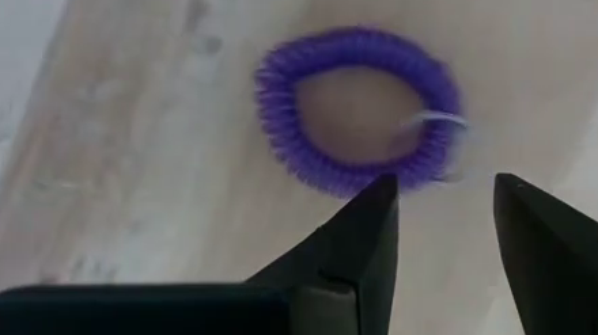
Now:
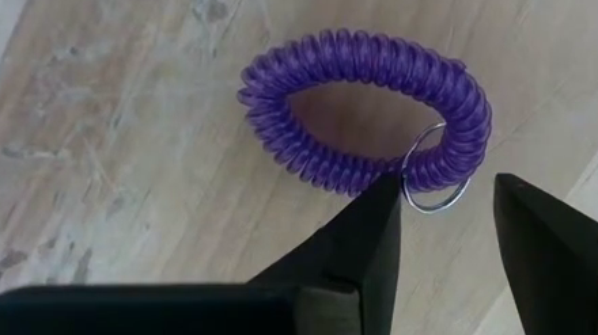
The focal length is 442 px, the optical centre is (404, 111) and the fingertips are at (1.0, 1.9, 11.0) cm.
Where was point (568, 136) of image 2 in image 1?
[549, 128]
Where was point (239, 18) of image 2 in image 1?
[234, 49]
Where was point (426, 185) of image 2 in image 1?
[418, 180]
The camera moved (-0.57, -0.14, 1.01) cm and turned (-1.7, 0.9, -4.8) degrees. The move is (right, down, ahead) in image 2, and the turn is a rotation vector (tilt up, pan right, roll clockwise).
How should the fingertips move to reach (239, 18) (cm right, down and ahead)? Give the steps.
Same point in image 1: (234, 49)
Lens distortion: small
With the camera's turn undone = (234, 49) rotated by (1.7, -0.9, 4.8) degrees = (232, 21)
Disparity in x = 232 - 239 = -7 px, too small to triangulate
Depth ≈ 9.5 cm
Right of the camera = (x - centre x) × depth / focal length = (239 - 404) × 9.5 / 442 = -3.5 cm
Down from the camera = (y - centre y) × depth / focal length = (18 - 111) × 9.5 / 442 = -2.0 cm
Offset = (right, down, depth) - fingertips = (-3.5, -2.0, 9.5) - (1.0, 1.9, 11.0) = (-4.5, -3.9, -1.5) cm
Would the fingertips close on that exact spot? no
